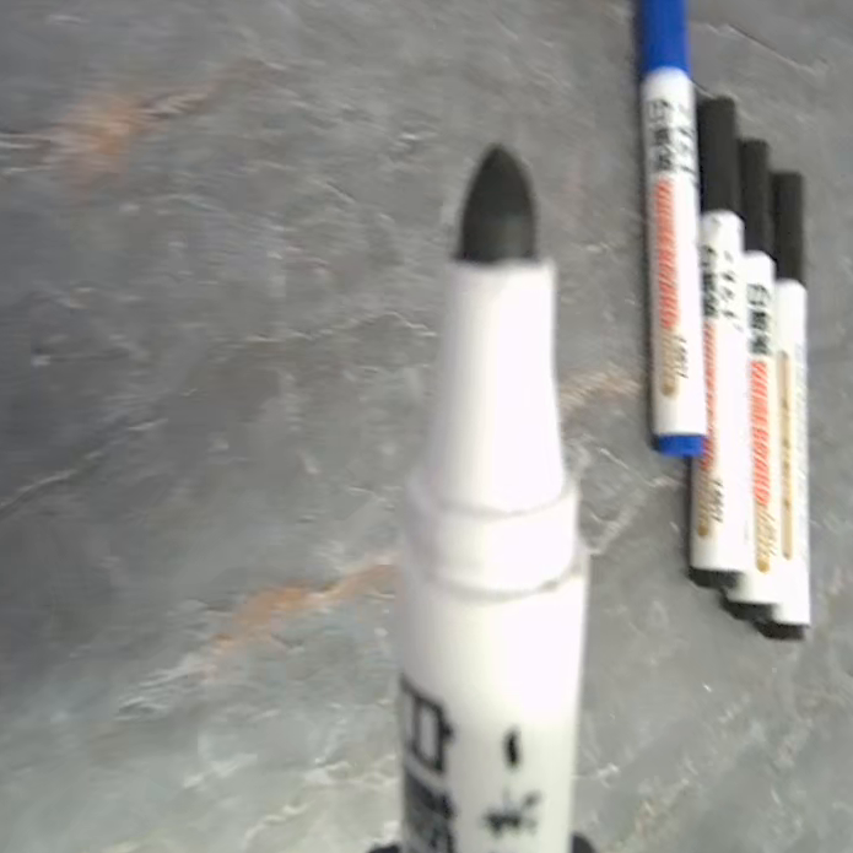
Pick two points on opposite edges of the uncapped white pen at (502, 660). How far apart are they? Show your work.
True size ≈ 1.3 cm
Endpoints: (399, 657), (582, 664)
Size in the image = sqrt((582 - 399)^2 + (664 - 657)^2) = 183 px
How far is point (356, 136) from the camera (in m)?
0.199
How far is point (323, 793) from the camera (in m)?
0.182
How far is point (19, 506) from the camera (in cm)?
15.6
